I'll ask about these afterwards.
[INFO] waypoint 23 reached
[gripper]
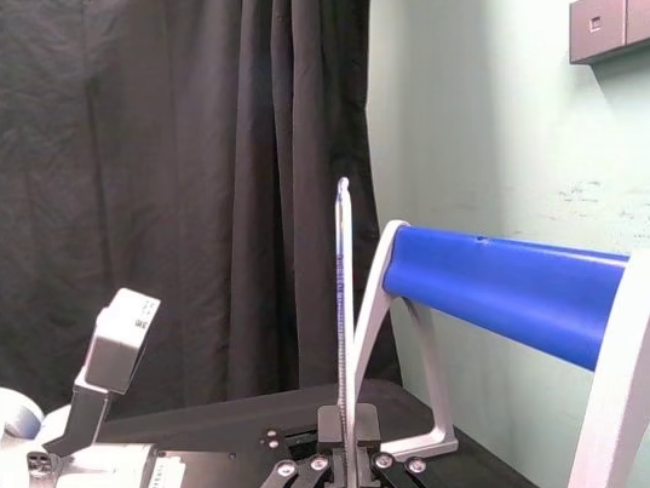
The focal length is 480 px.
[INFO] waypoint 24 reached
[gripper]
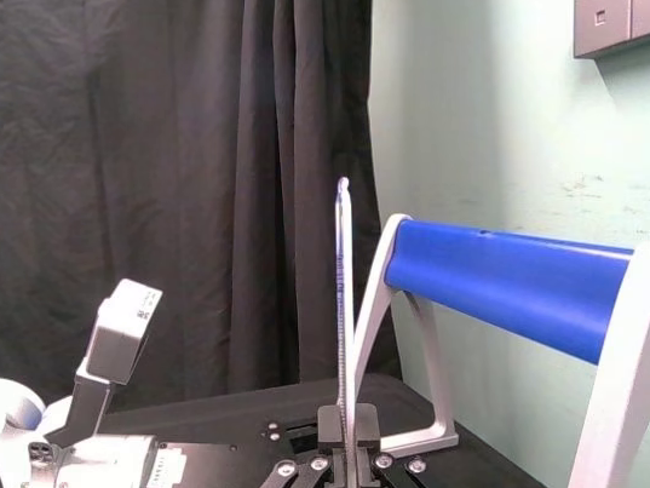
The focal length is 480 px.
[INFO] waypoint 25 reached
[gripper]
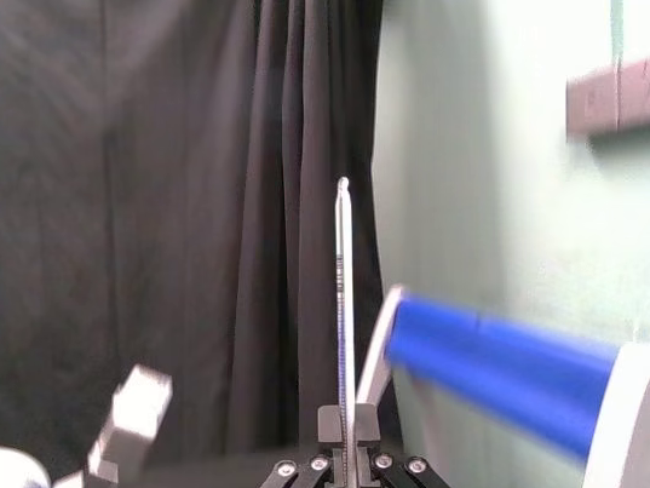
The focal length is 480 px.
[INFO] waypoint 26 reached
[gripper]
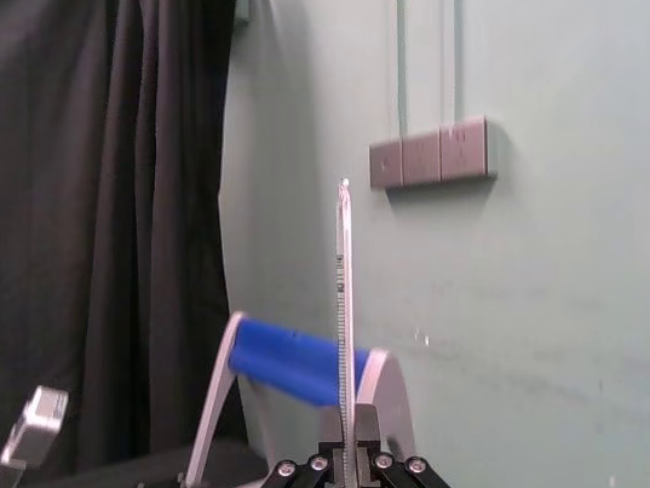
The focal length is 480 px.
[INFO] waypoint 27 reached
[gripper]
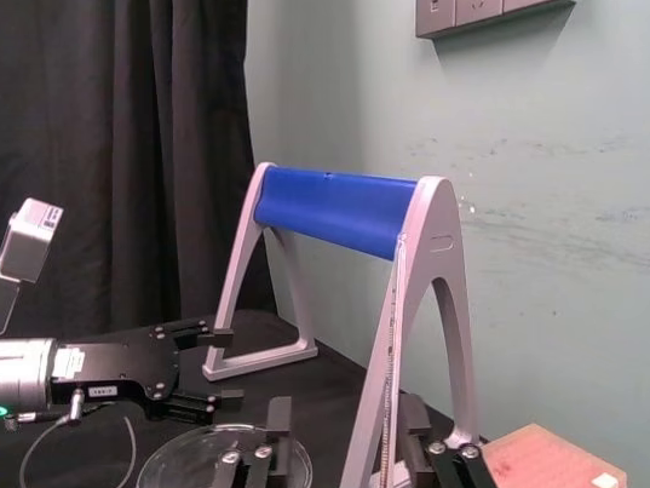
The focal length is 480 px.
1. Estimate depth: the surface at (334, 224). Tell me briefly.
That's 462mm.
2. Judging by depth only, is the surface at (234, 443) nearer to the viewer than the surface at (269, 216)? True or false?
True.
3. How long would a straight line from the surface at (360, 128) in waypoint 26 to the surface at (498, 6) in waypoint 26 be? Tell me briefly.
The distance is about 352mm.
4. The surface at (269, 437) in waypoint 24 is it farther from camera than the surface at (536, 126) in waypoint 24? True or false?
False.
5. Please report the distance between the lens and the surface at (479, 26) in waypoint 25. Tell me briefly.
Close to 955mm.
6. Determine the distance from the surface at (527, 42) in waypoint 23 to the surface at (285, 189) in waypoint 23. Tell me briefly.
Somewhere around 510mm.
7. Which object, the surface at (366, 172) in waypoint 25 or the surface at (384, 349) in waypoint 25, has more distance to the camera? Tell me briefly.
Looks like the surface at (366, 172) in waypoint 25.
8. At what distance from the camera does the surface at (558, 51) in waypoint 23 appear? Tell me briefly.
Roughly 746mm from the viewpoint.
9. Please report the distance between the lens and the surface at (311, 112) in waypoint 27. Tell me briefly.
Somewhere near 1154mm.
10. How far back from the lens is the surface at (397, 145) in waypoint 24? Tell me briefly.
Roughly 1221mm.
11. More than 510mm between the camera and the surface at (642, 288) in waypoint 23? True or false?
False.
